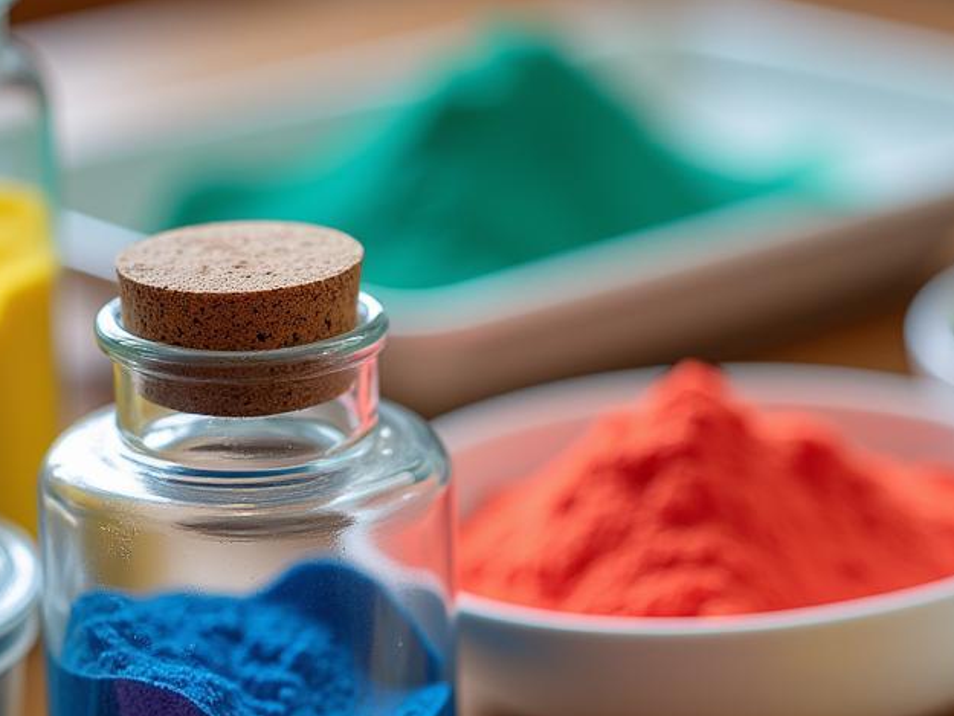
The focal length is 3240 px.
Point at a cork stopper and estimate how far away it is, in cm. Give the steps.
Location: (240, 310)
Opposite edges: (121, 310), (356, 310)
Span in the image = 356 - 121 = 235 px
Real span ≈ 3.3 cm
Depth = focal length · real span / span in the image = 3240 · 3.3 / 235 = 45.5 cm
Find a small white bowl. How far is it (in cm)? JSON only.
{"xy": [779, 648], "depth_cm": 50.2}
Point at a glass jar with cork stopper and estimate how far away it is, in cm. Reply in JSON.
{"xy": [254, 590], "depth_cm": 46.9}
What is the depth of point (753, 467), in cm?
53.4
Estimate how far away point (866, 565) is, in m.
0.533
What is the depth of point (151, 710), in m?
0.460
